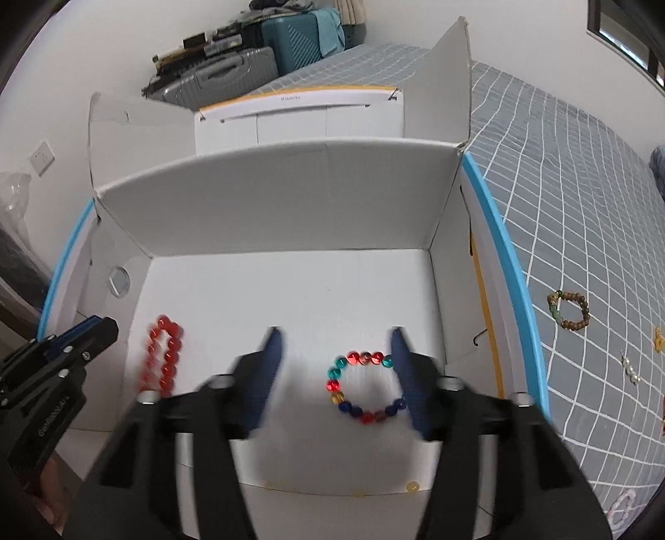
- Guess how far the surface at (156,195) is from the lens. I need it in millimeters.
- 174 mm.
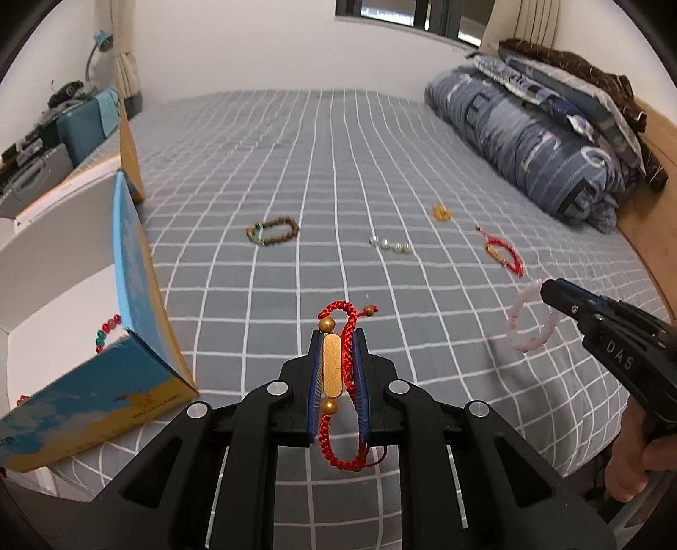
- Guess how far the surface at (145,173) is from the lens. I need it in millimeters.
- 464 mm.
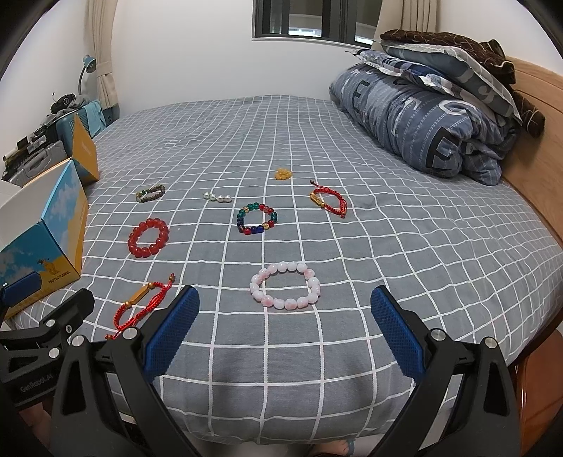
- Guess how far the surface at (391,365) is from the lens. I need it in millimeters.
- 153 mm.
